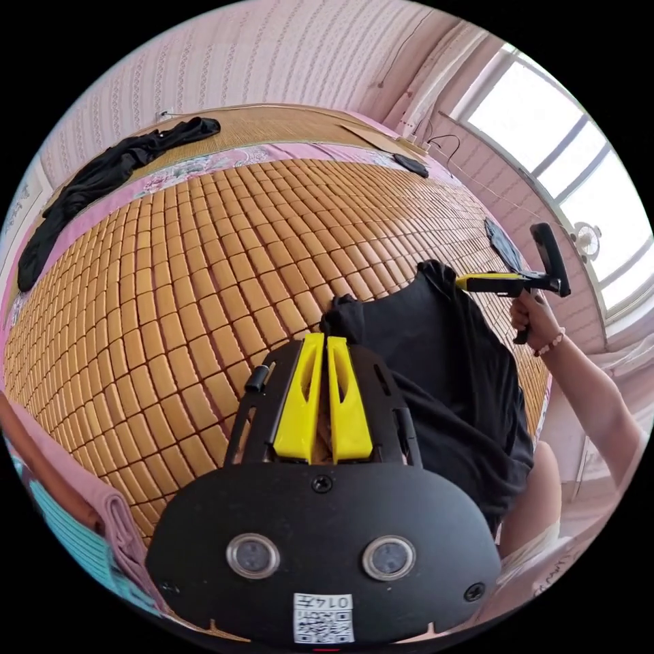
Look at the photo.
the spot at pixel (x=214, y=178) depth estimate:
0.224 m
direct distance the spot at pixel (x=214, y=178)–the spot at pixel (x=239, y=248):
0.194 m
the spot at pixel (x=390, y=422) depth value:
0.069 m
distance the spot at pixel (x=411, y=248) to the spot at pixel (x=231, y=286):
0.272 m
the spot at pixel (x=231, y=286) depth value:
0.176 m
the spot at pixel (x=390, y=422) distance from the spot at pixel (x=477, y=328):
0.276 m
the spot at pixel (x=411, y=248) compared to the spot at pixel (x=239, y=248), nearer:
the spot at pixel (x=239, y=248)
